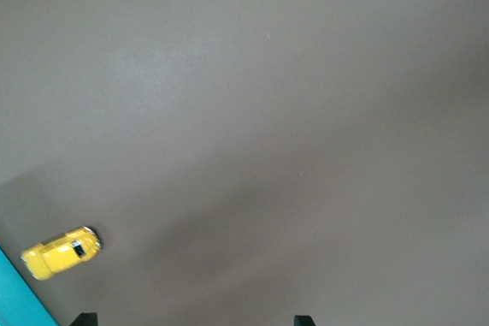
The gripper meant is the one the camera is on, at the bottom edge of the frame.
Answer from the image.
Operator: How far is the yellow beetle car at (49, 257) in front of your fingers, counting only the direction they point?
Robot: 29.4 centimetres
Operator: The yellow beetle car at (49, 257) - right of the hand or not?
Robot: No
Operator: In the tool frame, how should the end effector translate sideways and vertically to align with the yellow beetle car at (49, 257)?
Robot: Left 22.7 centimetres, down 5.1 centimetres
